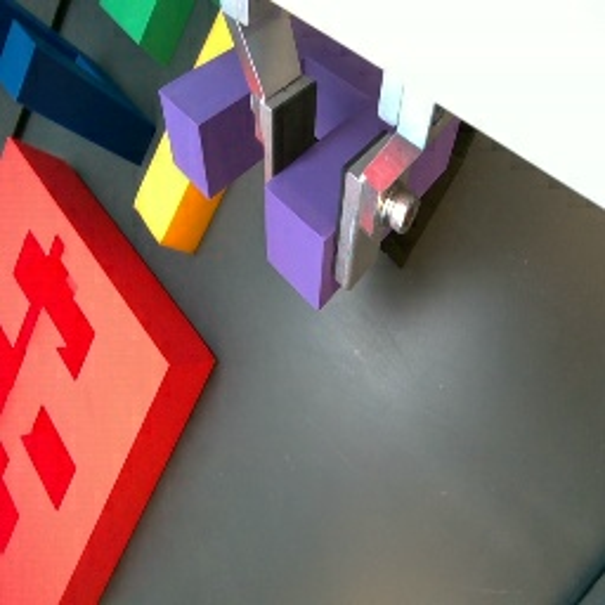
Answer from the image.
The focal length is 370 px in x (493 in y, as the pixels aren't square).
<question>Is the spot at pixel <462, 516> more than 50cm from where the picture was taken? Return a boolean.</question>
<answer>False</answer>
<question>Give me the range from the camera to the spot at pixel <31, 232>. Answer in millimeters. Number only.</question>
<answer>300</answer>
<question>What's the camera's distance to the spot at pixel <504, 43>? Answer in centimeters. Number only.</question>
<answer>6.0</answer>
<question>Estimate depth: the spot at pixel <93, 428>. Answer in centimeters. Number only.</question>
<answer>25.8</answer>
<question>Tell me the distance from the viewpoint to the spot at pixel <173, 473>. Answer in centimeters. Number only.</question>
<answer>29.5</answer>
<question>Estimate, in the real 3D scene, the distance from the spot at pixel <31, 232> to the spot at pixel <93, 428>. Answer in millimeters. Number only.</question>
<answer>139</answer>
